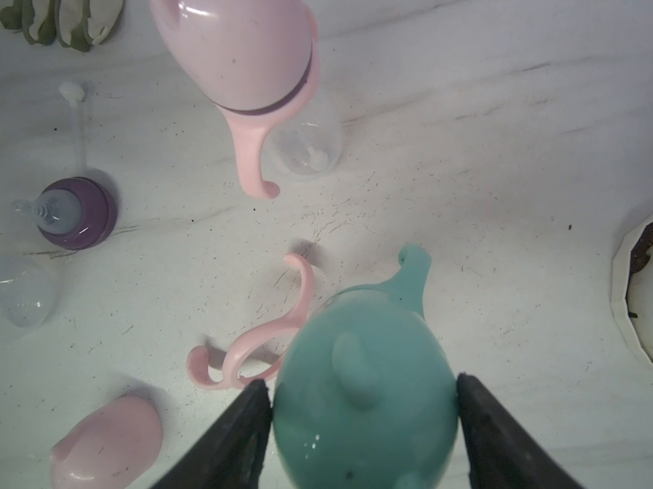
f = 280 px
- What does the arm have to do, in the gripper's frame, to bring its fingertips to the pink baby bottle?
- Left by 5.2 centimeters; up by 10.4 centimeters; forward by 7.5 centimeters
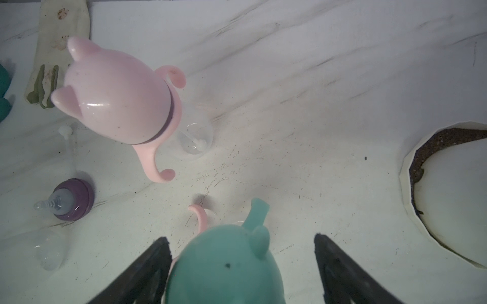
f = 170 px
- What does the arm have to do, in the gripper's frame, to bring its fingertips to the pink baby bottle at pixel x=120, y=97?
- Left by 8.5 centimeters; up by 6.4 centimeters; forward by 5.8 centimeters
